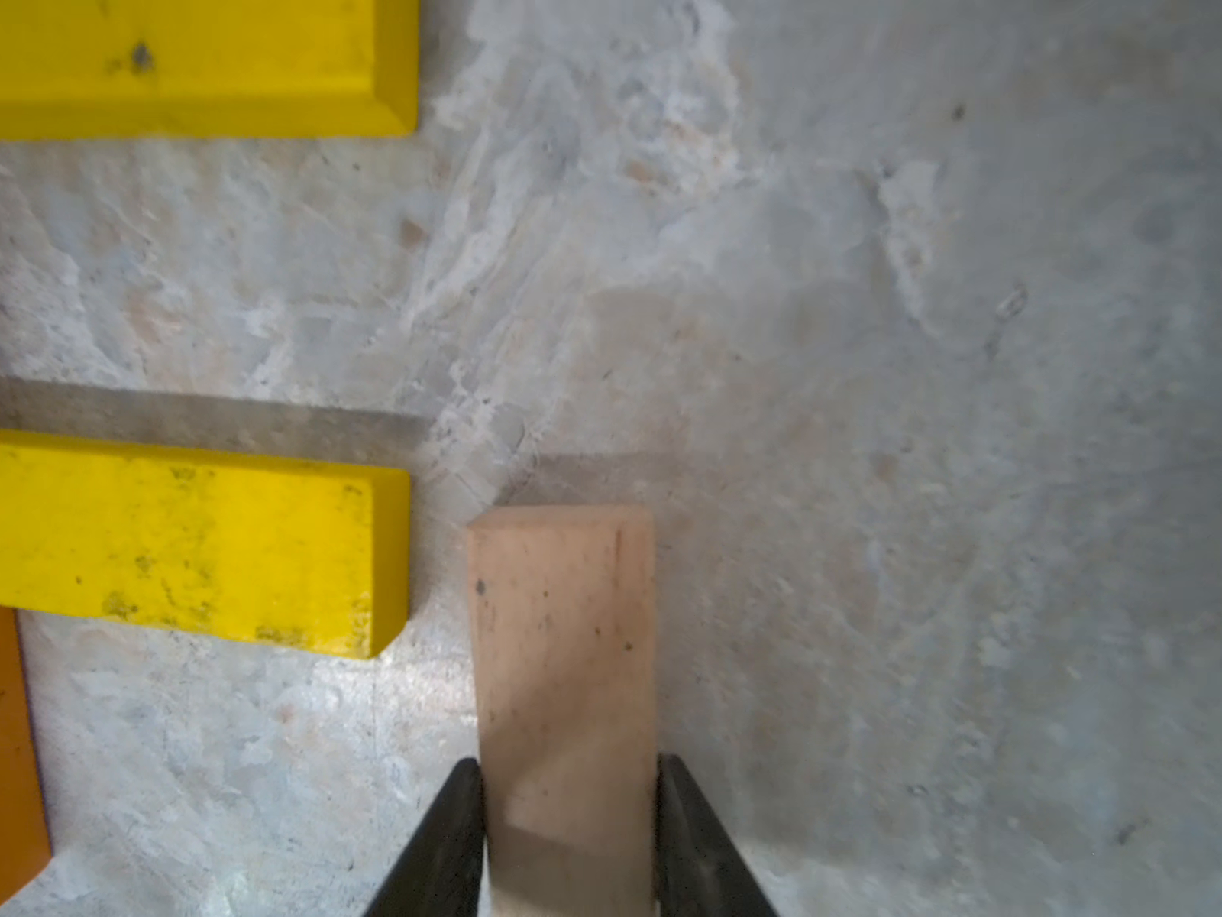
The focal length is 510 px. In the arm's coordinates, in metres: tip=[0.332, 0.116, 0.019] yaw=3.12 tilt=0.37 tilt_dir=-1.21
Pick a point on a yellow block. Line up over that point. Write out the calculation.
Yellow block: pixel (256, 549)
Spot straight below the gripper: (565, 780)
Error right in the image ≈ -0.053 m
Error up in the image ≈ 0.041 m
Image right, in the arm's axes = (cos(yaw), sin(yaw)) = (cos(3.12), sin(3.12)) = (-1.000, 0.022)
Image up, in the arm's axes = (-sin(yaw), cos(yaw)) = (-0.022, -1.000)
Move = error right × image right + error up × image up = -0.053 × (-1.000, 0.022) + 0.041 × (-0.022, -1.000) = (0.052, -0.042) m
Target = tip + move = (0.332, 0.116) + (0.052, -0.042) = (0.384, 0.074) m
Length of the move = √(0.052² + (-0.042)²) = 0.067 m
Already lined up (within 0.02 m)? 0.067 ≥ 0.02, so no
